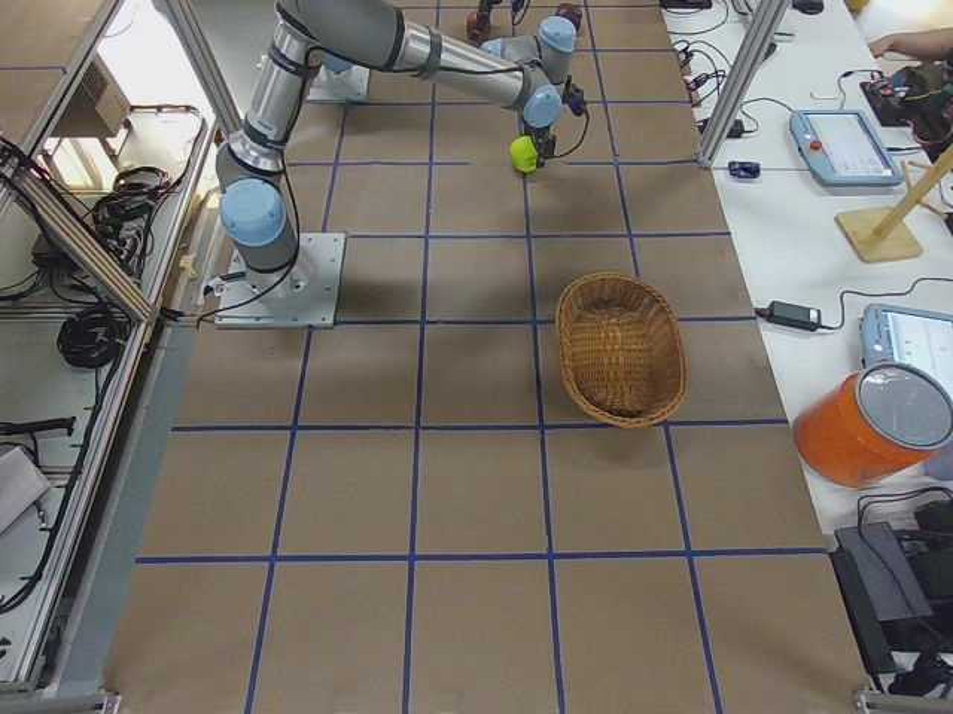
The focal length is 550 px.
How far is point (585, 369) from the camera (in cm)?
110.3
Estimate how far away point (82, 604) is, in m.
1.657
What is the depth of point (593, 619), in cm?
89.5
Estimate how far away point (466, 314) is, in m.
1.192
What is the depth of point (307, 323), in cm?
117.8
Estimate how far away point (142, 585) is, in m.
0.927
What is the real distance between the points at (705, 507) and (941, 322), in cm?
75.4
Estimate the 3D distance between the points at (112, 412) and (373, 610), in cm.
137.3
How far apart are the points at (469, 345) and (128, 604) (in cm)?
74.9
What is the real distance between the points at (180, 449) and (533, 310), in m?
0.754
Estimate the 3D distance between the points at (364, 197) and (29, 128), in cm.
94.1
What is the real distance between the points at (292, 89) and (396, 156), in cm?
47.7
